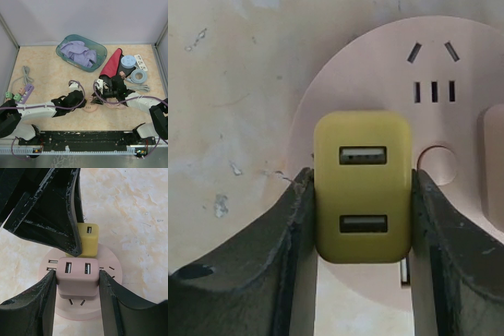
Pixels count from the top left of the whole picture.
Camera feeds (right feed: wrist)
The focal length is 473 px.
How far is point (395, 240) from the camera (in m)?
0.122
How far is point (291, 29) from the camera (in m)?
0.190
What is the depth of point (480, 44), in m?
0.167
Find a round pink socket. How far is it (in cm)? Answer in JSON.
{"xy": [430, 71], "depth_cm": 16.6}
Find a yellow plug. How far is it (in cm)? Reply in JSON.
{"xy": [362, 185], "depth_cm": 12.2}
